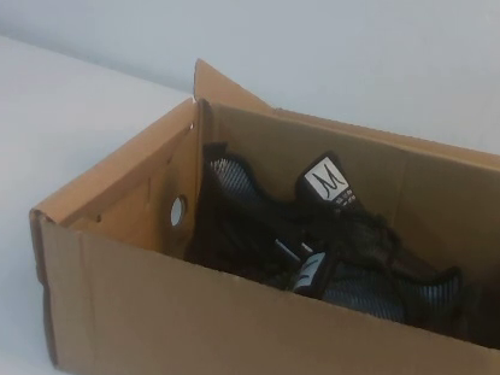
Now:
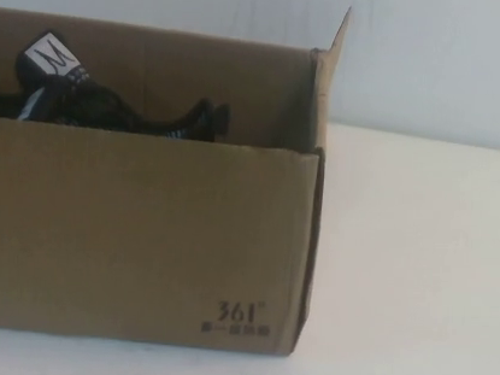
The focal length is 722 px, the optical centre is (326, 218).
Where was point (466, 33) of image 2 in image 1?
out of view
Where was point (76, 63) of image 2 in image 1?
[345, 185]
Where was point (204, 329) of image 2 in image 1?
out of view
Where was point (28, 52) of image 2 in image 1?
[307, 175]
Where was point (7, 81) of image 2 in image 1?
[283, 176]
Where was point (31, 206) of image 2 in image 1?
[302, 355]
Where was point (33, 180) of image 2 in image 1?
[307, 337]
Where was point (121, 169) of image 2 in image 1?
[380, 346]
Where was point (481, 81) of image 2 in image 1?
out of view
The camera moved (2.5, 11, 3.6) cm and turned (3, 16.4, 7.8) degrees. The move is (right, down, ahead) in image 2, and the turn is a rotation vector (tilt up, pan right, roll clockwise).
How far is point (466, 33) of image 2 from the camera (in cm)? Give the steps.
In image 1: out of view, so can't triangulate
Depth: about 67.5 cm
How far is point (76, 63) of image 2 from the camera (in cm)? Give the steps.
In image 1: (345, 185)
Lens distortion: small
With the camera's turn undone = (345, 185) rotated by (-3, -16.4, -7.8) degrees = (132, 235)
Disparity in y = 235 - 63 = 172 px
Pixels from centre = 235 - 218 = 17 px
Depth = (focal length * move down - pixels from centre * move ahead) / disparity = (722 * 11 - 17 * 3.6) / 172 = (7942 - 61.2) / 172 = 7880.8 / 172 = 45.8 cm
